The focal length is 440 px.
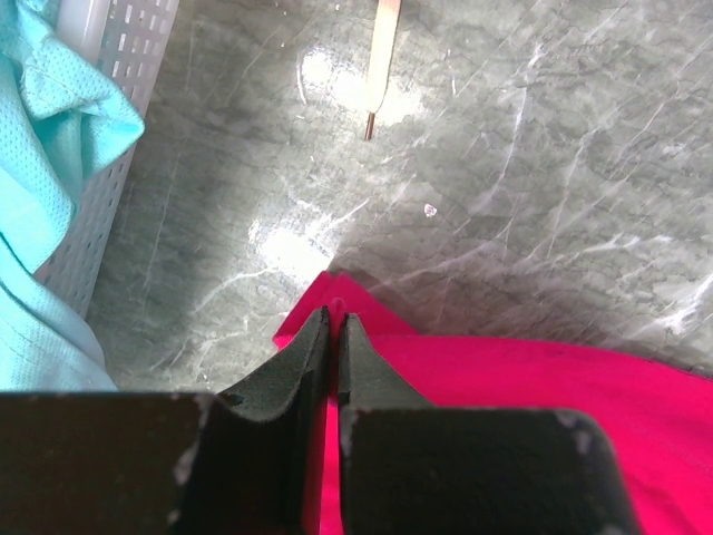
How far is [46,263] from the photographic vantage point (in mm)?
181

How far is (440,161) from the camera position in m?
0.23

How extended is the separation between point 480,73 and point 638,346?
17.1 centimetres

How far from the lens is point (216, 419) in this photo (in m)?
0.04

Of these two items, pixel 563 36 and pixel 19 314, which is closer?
pixel 19 314

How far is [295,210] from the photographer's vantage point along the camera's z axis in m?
0.24

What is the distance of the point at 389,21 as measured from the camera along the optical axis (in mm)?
210

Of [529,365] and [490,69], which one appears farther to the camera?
[529,365]

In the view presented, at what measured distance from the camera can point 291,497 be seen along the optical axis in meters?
0.07

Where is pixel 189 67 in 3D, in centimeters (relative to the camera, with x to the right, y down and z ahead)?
(-8.8, -10.8, 23.0)

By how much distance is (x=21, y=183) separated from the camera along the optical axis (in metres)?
0.13

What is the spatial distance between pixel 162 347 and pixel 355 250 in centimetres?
14.6

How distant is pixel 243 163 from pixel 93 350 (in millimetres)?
120

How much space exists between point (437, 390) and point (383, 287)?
0.06 meters

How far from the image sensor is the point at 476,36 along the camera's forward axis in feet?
0.68

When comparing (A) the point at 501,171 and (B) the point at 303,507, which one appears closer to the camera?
(B) the point at 303,507

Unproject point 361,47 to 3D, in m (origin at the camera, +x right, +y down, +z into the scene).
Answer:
(0.003, -0.111, 0.215)

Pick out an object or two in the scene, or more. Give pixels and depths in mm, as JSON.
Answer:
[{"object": "red cloth", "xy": [468, 390], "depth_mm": 229}]
